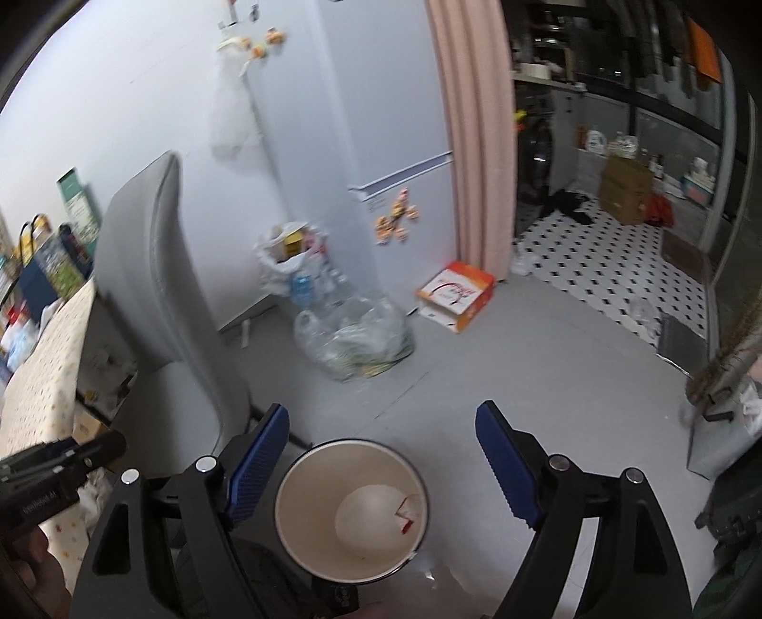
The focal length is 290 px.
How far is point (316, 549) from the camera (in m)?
0.404
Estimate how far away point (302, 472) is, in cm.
44.0
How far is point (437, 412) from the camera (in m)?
0.888
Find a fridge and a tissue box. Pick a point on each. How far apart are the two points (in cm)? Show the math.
Fridge: pixel (350, 99), depth: about 57.0 cm
Tissue box: pixel (456, 295), depth: about 107.5 cm
Offset across the image: about 57.8 cm
Depth offset = 107.5 - 57.0 = 50.5 cm
Distance = sqrt(offset across the image^2 + depth offset^2) = sqrt(57.8^2 + 50.5^2) = 76.8 cm
